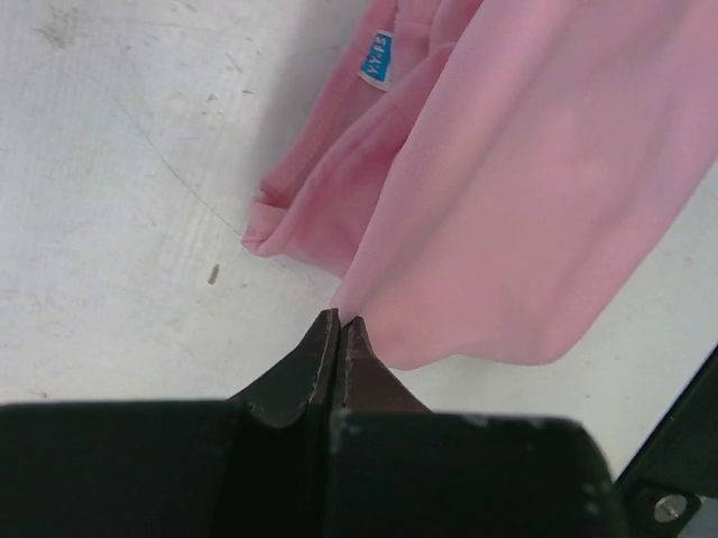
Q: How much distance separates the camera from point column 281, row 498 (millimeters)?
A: 57 mm
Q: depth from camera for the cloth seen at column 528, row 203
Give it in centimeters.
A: 21.8 cm
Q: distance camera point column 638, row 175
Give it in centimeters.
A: 22.8 cm
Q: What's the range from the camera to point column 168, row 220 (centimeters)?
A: 22.7 cm
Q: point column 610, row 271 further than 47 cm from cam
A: no
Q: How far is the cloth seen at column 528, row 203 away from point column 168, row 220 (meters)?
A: 0.183 m
